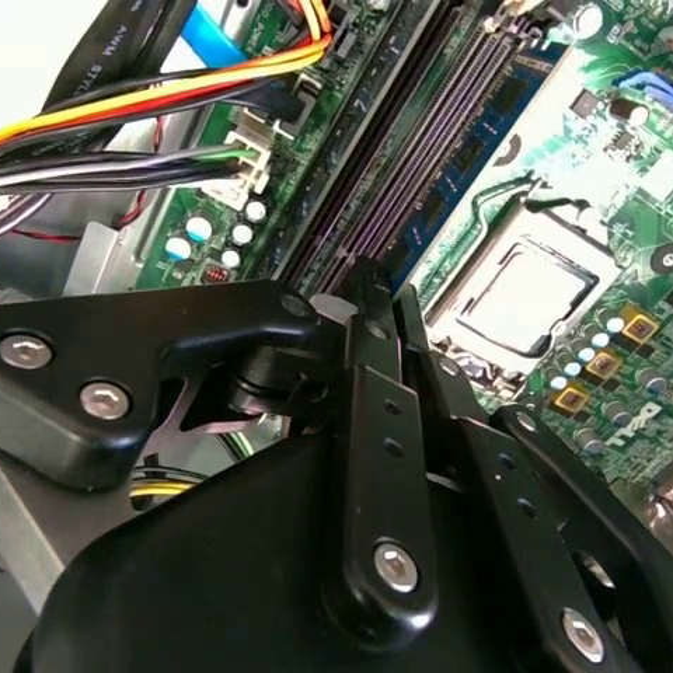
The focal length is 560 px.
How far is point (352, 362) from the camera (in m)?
0.113
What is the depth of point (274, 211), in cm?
16.9
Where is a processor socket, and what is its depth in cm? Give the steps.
Pixel: (532, 279)
Opposite edges: (477, 355), (573, 224)
Apparent span = √((573 - 477)² + (355 - 224)²) = 162 px
Physical span ≈ 5.5 cm
Distance from the camera = focal length · physical span / apparent span = 560 · 5.5 / 162 = 19.0 cm
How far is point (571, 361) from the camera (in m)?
0.204
